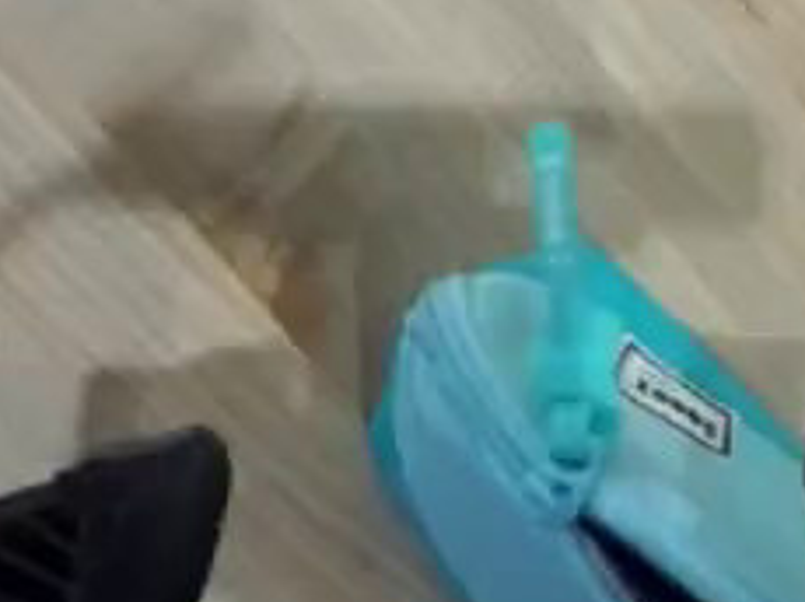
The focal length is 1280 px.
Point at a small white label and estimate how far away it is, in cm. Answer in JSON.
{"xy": [652, 386], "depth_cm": 29.0}
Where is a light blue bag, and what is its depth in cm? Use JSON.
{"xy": [568, 421], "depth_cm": 23.7}
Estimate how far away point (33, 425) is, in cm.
31.4
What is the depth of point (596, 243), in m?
0.33
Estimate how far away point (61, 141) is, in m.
0.31
